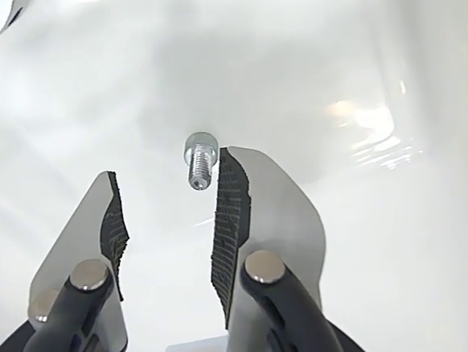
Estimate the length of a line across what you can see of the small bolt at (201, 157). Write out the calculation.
Physical span: about 2.1 cm
Opposite edges: (201, 132), (201, 190)
Span in the image = 190 - 132 = 58 px
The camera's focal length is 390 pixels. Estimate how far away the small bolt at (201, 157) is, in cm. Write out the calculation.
Depth = focal length * physical span / span in the image = 390 * 2.1 / 58 = 14.1 cm
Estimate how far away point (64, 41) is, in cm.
12.3
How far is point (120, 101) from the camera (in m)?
0.14
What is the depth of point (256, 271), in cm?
8.5
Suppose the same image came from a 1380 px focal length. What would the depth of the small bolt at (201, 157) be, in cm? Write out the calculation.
Depth = focal length * physical span / span in the image = 1380 * 2.1 / 58 = 50.0 cm
